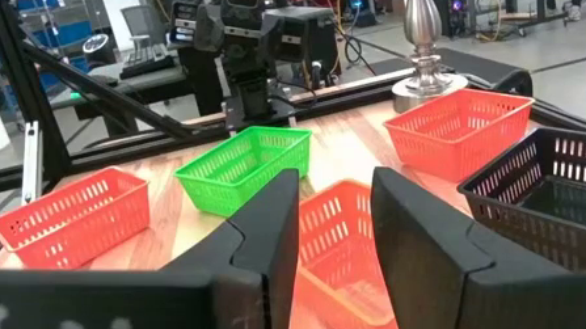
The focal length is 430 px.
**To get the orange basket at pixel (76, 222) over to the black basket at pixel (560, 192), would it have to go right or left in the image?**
Right

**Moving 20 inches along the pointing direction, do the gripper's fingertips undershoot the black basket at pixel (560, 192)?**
No

